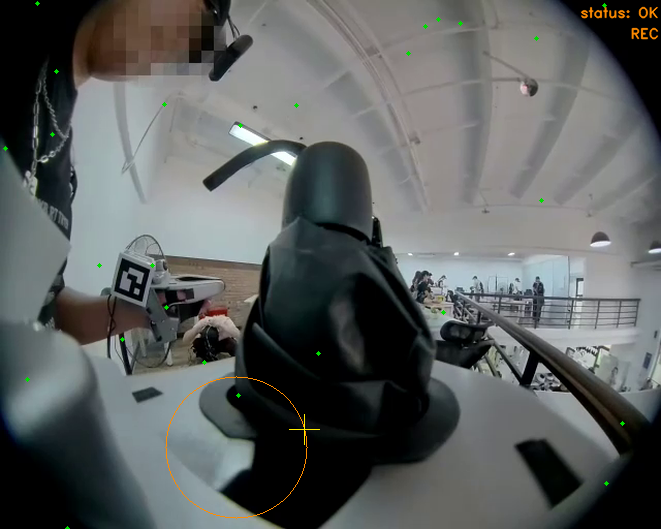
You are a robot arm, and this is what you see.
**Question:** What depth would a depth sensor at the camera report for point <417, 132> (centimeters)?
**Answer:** 168 cm

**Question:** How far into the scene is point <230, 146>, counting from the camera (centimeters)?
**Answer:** 183 cm

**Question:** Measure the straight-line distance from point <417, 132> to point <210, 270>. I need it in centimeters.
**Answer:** 400 cm

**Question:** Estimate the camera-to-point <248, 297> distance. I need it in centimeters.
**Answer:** 300 cm

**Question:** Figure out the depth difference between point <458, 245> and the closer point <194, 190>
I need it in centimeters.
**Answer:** 170 cm

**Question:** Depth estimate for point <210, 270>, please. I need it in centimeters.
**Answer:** 233 cm

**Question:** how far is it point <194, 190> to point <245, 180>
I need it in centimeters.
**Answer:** 100 cm

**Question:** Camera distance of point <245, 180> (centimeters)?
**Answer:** 262 cm

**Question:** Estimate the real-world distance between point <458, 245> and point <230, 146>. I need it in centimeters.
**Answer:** 557 cm

